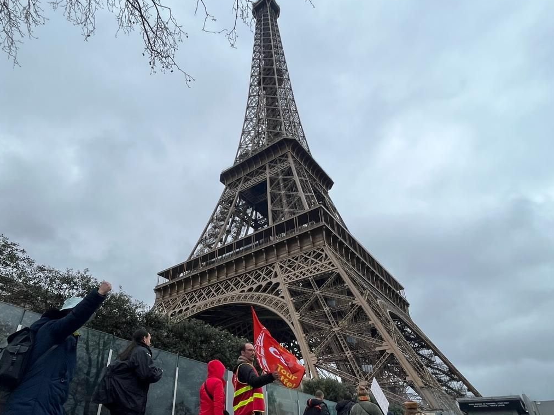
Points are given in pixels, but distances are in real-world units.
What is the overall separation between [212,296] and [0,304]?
20.8 meters

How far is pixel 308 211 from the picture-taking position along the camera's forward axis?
26.3m

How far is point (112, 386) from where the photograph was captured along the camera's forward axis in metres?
3.54

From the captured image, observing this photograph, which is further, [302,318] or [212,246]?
[212,246]

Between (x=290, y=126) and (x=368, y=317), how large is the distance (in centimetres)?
2515

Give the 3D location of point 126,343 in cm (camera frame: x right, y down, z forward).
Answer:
(-290, 263, 753)

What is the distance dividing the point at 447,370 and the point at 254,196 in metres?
19.8

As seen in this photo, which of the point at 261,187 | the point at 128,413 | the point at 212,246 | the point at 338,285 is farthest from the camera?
the point at 261,187

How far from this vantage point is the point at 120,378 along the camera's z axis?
11.8 feet

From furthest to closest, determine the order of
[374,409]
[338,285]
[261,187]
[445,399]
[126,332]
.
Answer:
[261,187]
[338,285]
[445,399]
[126,332]
[374,409]

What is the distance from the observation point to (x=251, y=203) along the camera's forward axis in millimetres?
37437

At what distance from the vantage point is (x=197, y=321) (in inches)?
666

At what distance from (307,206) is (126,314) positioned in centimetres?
1751

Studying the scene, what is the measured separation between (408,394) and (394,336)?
3.17 metres

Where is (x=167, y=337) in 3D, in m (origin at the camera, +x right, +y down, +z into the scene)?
(-3.95, 4.69, 14.27)

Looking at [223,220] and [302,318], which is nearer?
[302,318]

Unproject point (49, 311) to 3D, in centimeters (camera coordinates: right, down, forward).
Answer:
(-165, 76, 280)

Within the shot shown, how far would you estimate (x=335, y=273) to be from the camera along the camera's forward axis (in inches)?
891

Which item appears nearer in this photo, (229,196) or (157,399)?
(157,399)

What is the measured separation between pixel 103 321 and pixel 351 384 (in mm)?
10798

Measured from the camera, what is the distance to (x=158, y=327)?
47.2ft

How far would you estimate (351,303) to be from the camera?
2145 centimetres

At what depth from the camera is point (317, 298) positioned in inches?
882
